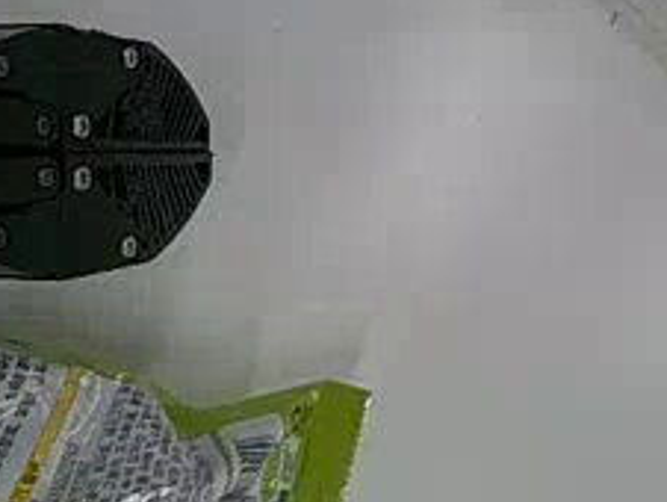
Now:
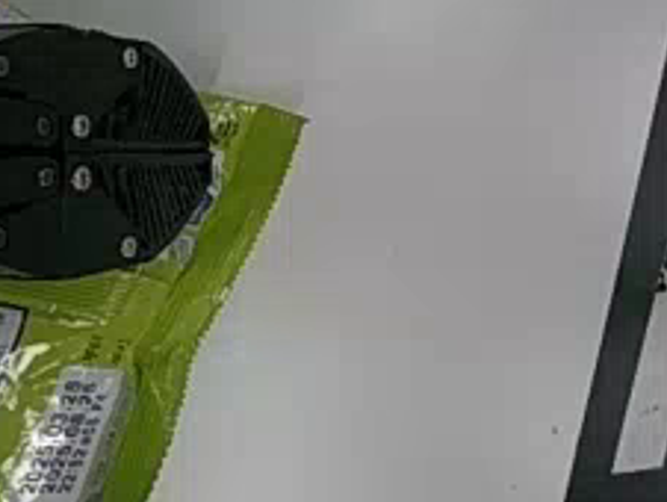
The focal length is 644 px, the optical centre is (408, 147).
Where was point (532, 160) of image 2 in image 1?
[572, 444]
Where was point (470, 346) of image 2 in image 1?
out of view
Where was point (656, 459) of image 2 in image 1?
out of view
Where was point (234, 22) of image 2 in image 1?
[280, 354]
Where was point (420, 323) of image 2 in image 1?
out of view
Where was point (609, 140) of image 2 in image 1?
[649, 408]
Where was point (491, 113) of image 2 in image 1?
[525, 401]
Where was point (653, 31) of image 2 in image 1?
out of view
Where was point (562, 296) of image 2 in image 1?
out of view
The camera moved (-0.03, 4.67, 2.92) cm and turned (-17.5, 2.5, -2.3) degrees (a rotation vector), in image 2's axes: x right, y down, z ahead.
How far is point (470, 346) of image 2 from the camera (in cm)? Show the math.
Match in image 1: out of view, so can't triangulate
Depth by eye ≈ 35.0 cm
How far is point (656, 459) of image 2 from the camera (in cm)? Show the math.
Match in image 1: out of view, so can't triangulate
Depth by eye ≈ 232.7 cm
